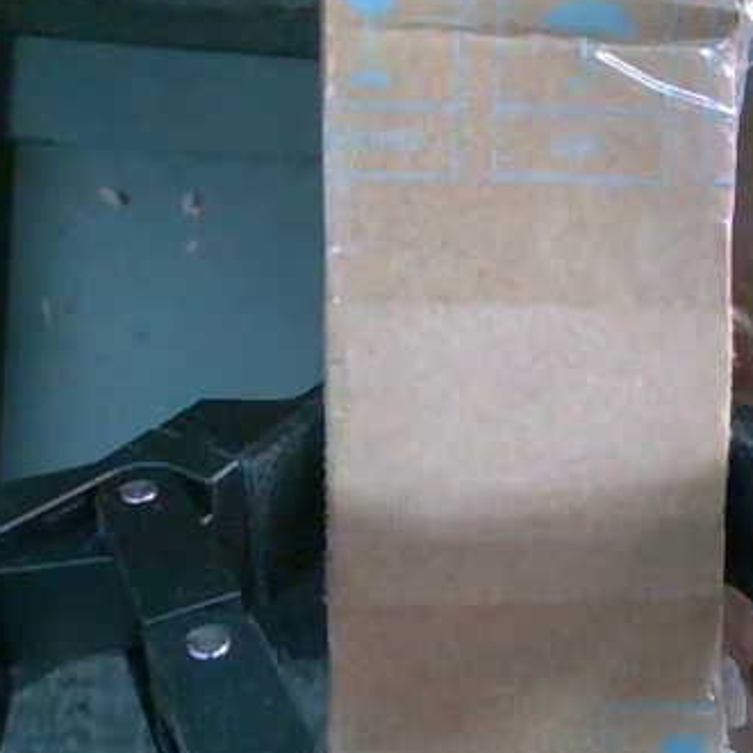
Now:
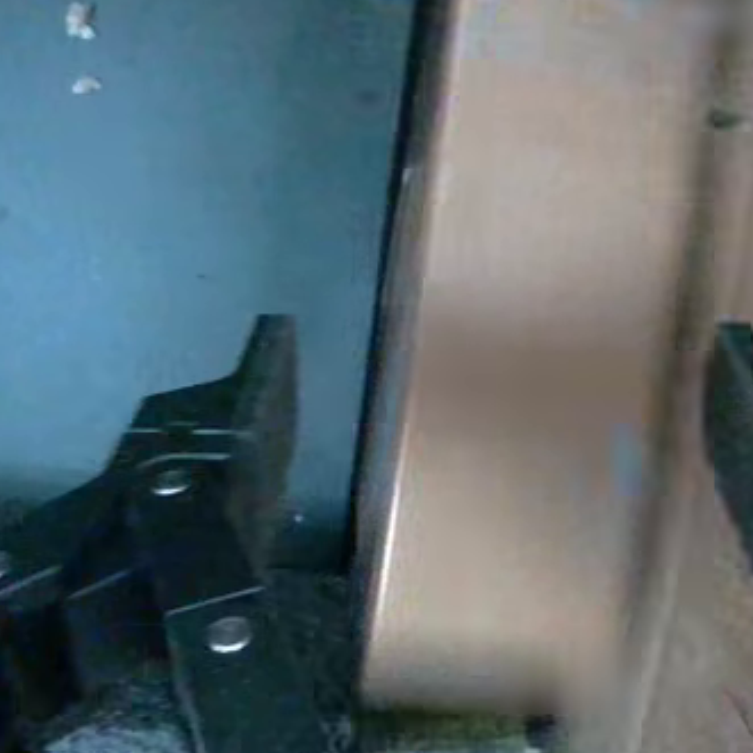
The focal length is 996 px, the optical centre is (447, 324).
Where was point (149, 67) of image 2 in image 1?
[237, 231]
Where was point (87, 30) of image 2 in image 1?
[195, 209]
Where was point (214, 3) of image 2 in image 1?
[281, 186]
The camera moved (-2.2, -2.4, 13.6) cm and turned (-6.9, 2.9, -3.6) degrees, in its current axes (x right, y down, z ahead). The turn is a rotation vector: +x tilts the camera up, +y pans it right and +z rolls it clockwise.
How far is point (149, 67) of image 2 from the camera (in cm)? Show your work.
Match in image 1: (237, 231)
Lens distortion: small
Corrected for the turn = (237, 231) rotated by (6.9, -2.9, 3.6) degrees = (189, 91)
Disparity in x = 189 - 149 = 40 px
Pixels from centre = 189 - 447 = -258 px
Depth = (focal length * move right - pixels from centre * move ahead) / disparity = (996 * (-2.2) - (-258) * 13.6) / 40 = (-2191.2 - (-3508.8)) / 40 = 1317.6 / 40 = 32.9 cm
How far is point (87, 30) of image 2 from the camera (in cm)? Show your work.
Match in image 1: (195, 209)
Lens distortion: small
Corrected for the turn = (195, 209) rotated by (6.9, -2.9, 3.6) degrees = (146, 65)
Disparity in x = 146 - 87 = 59 px
Pixels from centre = 146 - 447 = -301 px
Depth = (focal length * move right - pixels from centre * move ahead) / disparity = (996 * (-2.2) - (-301) * 13.6) / 59 = (-2191.2 - (-4093.6)) / 59 = 1902.4 / 59 = 32.2 cm
